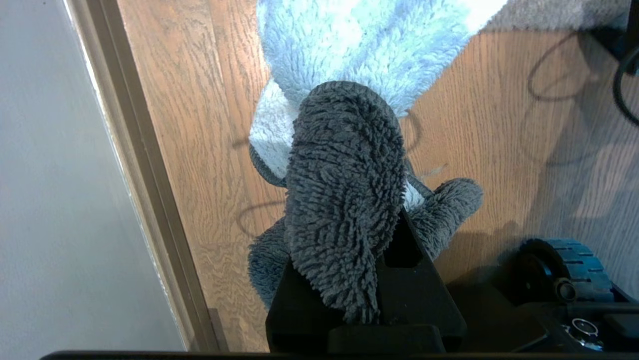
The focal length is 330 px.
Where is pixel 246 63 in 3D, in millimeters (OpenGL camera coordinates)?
(-99, 166, -440)

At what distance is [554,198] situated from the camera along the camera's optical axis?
1.667 ft

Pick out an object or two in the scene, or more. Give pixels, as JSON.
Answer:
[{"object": "cloth", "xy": [344, 199]}]

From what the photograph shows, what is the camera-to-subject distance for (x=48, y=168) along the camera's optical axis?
321 mm

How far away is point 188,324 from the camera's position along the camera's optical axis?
0.56 meters

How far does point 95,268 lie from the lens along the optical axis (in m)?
0.38

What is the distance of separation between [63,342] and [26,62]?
10.83 inches

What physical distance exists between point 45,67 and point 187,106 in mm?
165

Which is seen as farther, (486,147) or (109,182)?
(486,147)

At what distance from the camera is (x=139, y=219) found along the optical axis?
0.46 meters

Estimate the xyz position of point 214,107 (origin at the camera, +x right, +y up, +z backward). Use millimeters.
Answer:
(-149, 112, -465)

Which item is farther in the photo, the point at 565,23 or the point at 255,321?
the point at 255,321

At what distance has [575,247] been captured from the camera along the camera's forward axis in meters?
0.46

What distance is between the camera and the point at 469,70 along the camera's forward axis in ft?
1.43

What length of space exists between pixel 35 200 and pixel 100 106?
141 mm

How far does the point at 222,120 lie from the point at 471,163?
37.4cm

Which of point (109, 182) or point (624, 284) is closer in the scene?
point (109, 182)

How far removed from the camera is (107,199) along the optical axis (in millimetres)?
401
